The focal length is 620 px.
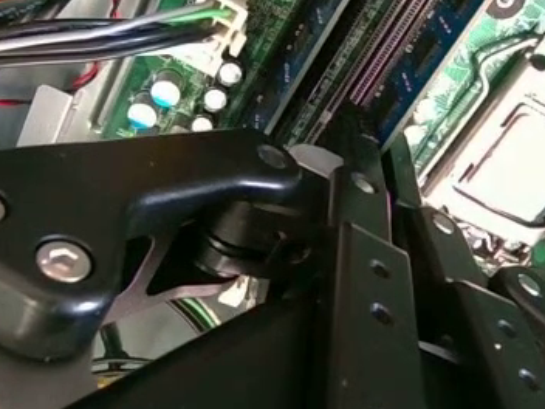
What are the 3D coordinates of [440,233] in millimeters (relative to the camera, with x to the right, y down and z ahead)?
(35, 6, 124)

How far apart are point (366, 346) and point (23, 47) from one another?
0.271 feet

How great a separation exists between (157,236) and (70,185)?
0.67 inches

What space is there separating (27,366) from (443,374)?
0.057m

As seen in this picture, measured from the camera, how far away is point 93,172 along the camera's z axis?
92 mm

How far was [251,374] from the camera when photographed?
0.255 ft

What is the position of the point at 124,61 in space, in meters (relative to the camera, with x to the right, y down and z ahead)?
(-0.040, -0.039, 0.170)

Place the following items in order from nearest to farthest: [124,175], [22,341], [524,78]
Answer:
[22,341] < [124,175] < [524,78]

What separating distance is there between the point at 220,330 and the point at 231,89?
0.097 m

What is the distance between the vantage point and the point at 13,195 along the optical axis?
82 millimetres

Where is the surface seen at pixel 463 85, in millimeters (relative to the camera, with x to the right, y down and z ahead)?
(56, -34, 174)

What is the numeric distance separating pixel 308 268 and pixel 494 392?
0.039 metres

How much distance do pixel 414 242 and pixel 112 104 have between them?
99mm

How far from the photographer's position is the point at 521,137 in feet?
0.583

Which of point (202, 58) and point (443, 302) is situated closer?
point (443, 302)

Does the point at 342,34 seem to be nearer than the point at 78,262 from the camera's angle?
No

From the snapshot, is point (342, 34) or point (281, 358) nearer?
point (281, 358)

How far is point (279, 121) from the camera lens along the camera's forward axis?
174 mm

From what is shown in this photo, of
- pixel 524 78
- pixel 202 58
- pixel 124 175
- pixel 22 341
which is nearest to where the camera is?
pixel 22 341

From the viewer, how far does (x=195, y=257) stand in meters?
0.116

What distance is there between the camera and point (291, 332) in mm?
88

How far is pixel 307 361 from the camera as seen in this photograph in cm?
8.3

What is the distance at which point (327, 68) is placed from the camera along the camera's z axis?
0.547 ft
